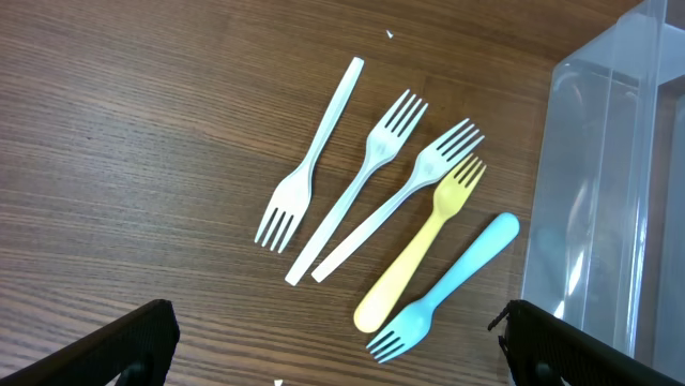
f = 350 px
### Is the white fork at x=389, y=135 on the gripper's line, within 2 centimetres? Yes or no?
no

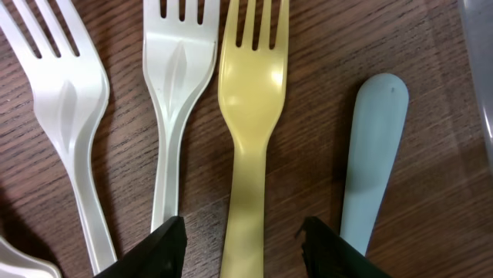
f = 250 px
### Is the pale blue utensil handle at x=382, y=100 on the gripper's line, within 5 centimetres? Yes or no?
no

